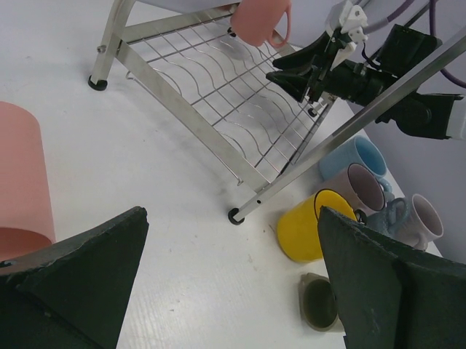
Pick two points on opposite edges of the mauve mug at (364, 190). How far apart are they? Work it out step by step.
Actual span ~ 9.6 cm
Edges: (334, 176), (385, 200)
Span in the image = sqrt((385 - 334)**2 + (200 - 176)**2) = 56 px
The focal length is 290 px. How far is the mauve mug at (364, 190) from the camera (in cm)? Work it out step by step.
Distance = focal length * actual span / span in the image = 290 * 9.6 / 56 = 49.7 cm
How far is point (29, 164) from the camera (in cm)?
23.4
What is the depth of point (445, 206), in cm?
69.9
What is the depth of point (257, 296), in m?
0.360
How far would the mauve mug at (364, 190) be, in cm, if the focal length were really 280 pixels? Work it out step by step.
Distance = focal length * actual span / span in the image = 280 * 9.6 / 56 = 48.0 cm
